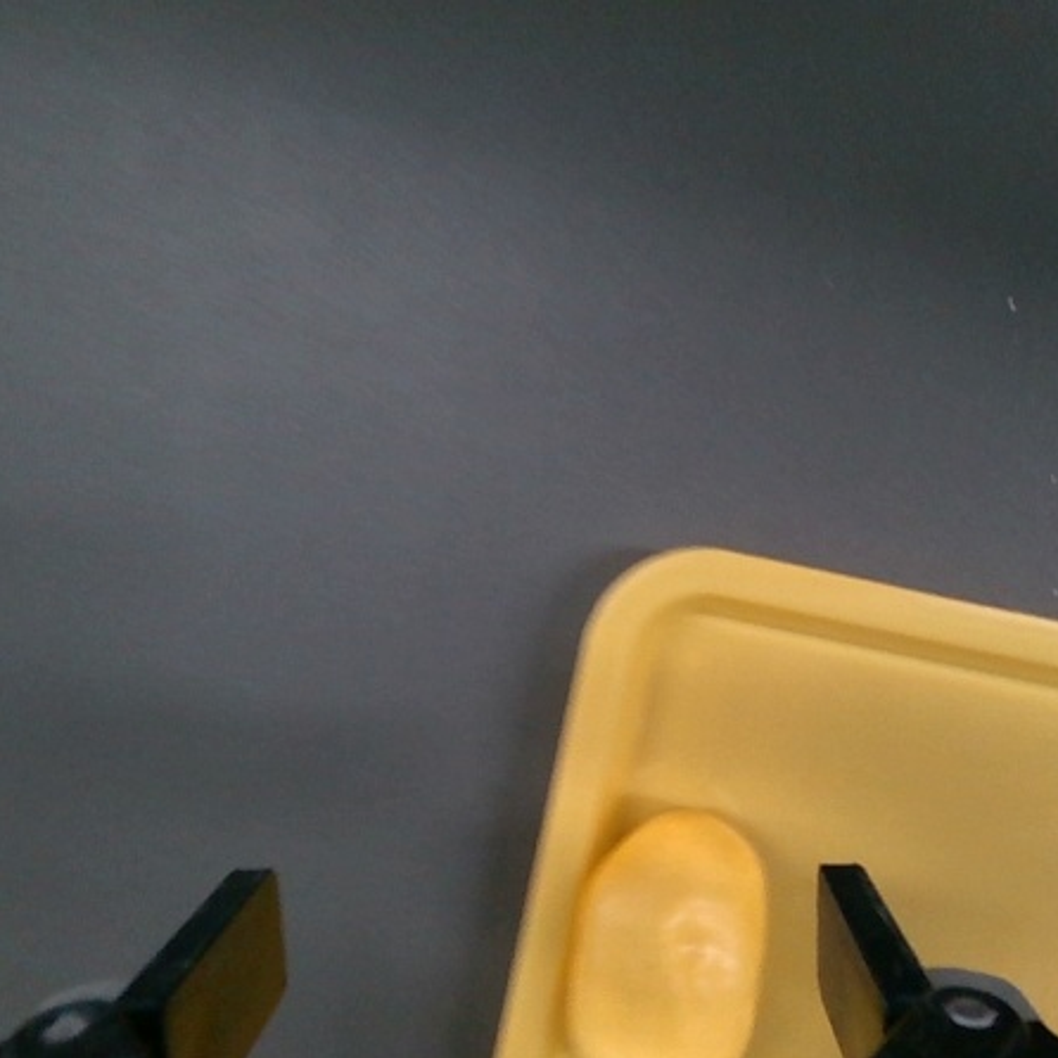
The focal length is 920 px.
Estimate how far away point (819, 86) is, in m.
0.29
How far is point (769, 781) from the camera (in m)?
0.31
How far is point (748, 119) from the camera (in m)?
0.29
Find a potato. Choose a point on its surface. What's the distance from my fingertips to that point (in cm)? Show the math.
Where the fingertips would meet: at (552, 927), depth ≈ 16.4 cm
Potato: at (665, 950), depth ≈ 27.0 cm
Forward = object depth − fingertip depth = 27.0 − 16.4 = 10.6 cm
Right of the fingertips ≈ 2.7 cm
Down from the fingertips ≈ 4.7 cm
Total distance = √(forward² + right² + down²) = √(10.6² + 2.7² + 4.7²) = 11.9 cm
